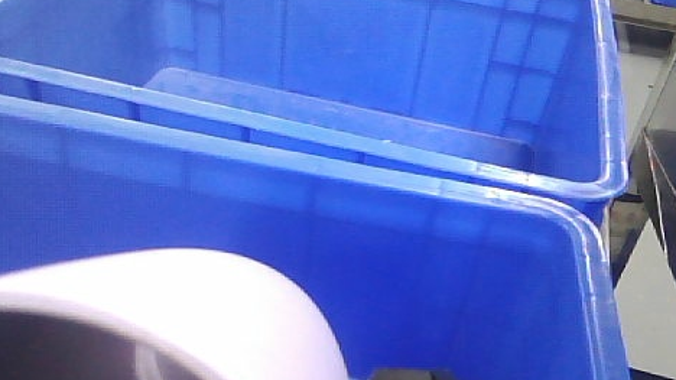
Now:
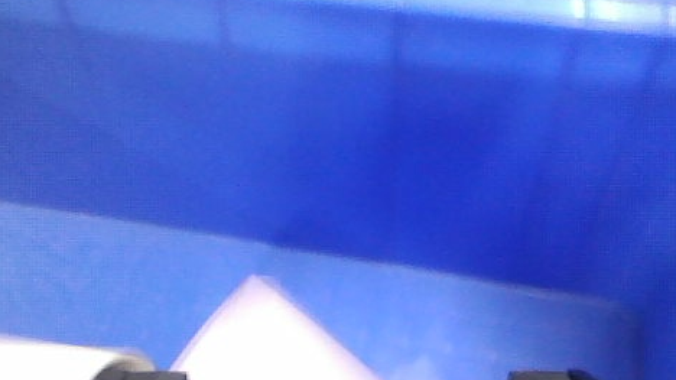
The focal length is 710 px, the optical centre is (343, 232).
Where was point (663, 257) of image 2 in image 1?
[504, 370]
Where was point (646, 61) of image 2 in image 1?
[482, 224]
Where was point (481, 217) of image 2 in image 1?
[371, 332]
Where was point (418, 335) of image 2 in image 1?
out of view
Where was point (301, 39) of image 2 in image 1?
[242, 189]
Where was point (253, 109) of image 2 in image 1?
[200, 236]
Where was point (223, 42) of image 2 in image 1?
[183, 186]
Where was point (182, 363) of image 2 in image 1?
out of view
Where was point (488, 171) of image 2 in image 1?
[376, 295]
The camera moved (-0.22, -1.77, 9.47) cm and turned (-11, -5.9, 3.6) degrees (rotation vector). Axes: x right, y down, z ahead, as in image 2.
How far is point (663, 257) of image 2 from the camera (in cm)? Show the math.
Same point in image 1: (504, 370)
Lens distortion: small
Without the rotation = (504, 370) rotated by (11, 5.9, -3.6) degrees = (584, 221)
Shift in x = 584 - 663 = -79 px
Pixels from centre = 584 - 343 = 241 px
Depth = (focal length * move right - pixels from centre * move ahead) / shift = (710 * (-0.22) - 241 * 9.47) / (-79) = (-156.2 - 2282.27) / (-79) = -2438.47 / (-79) = 30.9 cm
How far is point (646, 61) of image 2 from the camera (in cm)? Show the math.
Same point in image 1: (482, 224)
Lens distortion: small
Without the rotation = (482, 224) rotated by (11, 5.9, -3.6) degrees = (559, 72)
Shift in x = 559 - 646 = -87 px
Pixels from centre = 559 - 343 = 216 px
Depth = (focal length * move right - pixels from centre * move ahead) / shift = (710 * (-0.22) - 216 * 9.47) / (-87) = (-156.2 - 2045.52) / (-87) = -2201.72 / (-87) = 25.3 cm
